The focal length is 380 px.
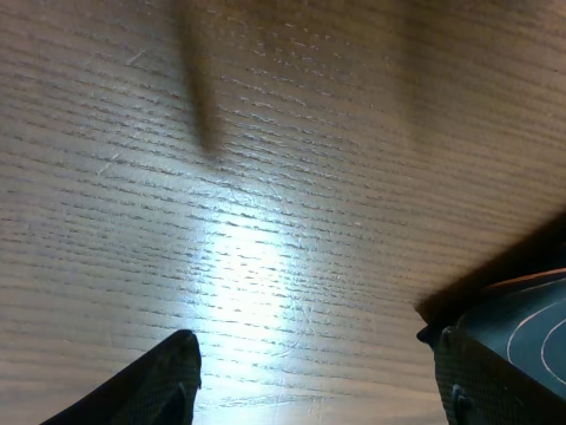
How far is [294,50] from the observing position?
115mm

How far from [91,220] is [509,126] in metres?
0.151

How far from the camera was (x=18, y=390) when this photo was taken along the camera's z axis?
0.557 feet

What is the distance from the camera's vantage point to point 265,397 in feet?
0.614

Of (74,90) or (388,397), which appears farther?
(388,397)

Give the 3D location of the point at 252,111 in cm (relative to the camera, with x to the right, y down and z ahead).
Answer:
(-0.9, -3.2, 12.3)

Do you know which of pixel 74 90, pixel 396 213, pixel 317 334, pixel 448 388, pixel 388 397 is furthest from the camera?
pixel 388 397

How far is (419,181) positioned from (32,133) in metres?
0.127

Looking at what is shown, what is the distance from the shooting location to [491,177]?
0.140 metres

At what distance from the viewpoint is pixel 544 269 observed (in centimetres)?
15.1

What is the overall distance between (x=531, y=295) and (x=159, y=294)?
0.498 ft

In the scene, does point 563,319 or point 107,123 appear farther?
point 563,319

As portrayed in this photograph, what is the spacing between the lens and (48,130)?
0.398ft

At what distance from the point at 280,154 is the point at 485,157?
3.01 inches

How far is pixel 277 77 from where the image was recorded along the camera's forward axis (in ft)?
0.388

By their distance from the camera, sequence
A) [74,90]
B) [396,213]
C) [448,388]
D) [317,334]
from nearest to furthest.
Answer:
[448,388] < [74,90] < [396,213] < [317,334]

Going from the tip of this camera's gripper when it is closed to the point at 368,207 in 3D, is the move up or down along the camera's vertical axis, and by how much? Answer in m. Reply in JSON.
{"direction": "up", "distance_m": 0.036}

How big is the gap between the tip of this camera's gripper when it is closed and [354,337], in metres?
0.086

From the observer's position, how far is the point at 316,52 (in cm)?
11.6

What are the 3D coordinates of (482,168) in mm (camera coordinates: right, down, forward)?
(76, -17, 138)

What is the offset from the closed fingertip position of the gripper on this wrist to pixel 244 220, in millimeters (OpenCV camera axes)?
(-22, -31, 46)

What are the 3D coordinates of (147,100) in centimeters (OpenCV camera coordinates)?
(-4.0, -3.4, 11.9)

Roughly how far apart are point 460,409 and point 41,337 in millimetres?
154

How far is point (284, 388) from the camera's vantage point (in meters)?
0.186

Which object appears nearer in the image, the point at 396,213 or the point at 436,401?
the point at 396,213

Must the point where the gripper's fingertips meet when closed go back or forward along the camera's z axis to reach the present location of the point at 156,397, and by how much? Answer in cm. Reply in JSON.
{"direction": "back", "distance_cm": 1.7}

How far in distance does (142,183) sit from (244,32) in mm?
59
